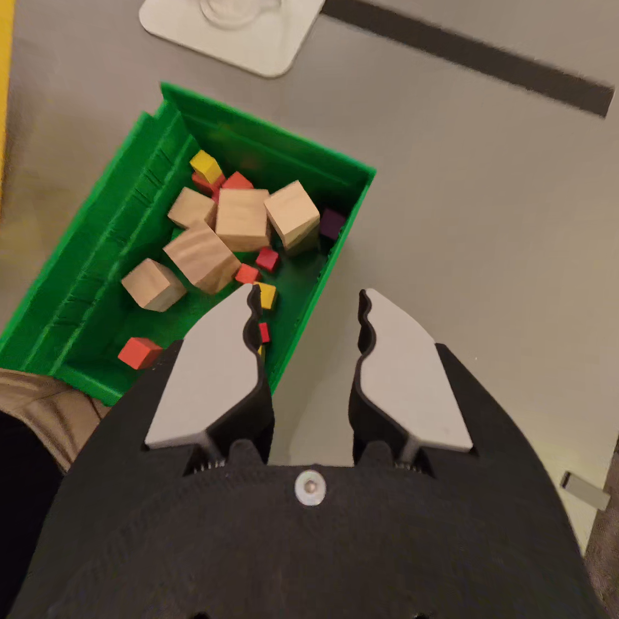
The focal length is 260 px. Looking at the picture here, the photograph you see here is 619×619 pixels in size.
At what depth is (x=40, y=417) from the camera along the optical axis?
314 mm

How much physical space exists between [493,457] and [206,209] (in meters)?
0.303

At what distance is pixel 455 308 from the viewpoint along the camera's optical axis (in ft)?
0.995

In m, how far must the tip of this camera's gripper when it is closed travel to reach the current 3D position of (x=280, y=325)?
0.163

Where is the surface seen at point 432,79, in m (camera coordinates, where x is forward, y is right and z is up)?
(0.343, 0.162, 0.303)

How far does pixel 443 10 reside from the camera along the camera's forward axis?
35.6 cm

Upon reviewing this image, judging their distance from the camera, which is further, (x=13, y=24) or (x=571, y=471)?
(x=13, y=24)

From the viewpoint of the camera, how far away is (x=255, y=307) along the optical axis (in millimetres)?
107

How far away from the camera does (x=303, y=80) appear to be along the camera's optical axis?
34.6cm

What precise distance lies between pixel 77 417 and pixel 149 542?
41.7 cm

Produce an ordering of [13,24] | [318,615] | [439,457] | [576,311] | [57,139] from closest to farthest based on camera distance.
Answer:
[318,615] < [439,457] < [576,311] < [57,139] < [13,24]

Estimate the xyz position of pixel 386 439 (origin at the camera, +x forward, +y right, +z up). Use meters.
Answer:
(0.066, 0.020, -0.033)

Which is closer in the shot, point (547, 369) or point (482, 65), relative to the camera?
point (547, 369)

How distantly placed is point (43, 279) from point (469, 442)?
0.984 ft

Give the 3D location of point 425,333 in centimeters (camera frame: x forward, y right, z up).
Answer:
(9.5, 4.2, -0.9)

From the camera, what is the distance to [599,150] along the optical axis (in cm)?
32.5

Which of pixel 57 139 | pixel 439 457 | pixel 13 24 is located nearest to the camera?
pixel 439 457

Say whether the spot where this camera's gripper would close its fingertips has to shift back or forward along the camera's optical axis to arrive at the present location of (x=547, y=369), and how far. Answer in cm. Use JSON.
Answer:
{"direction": "forward", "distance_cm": 14.8}

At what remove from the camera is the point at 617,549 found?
92.6 cm

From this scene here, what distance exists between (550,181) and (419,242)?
0.596 ft

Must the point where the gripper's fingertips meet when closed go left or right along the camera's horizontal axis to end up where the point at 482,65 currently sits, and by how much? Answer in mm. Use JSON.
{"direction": "right", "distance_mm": 228}

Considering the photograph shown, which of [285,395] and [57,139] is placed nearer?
[285,395]

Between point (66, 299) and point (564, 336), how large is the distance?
1.689 feet

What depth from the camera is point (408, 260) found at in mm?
312

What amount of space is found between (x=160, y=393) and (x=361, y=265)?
27.4cm

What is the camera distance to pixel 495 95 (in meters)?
0.338

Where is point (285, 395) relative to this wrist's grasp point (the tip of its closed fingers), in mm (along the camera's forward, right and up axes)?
(151, -27, -108)
